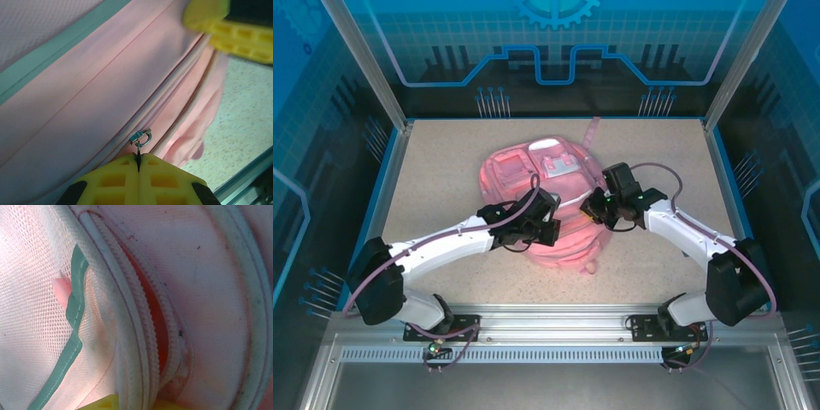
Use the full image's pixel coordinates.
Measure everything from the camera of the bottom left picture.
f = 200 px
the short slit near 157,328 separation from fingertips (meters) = 0.041
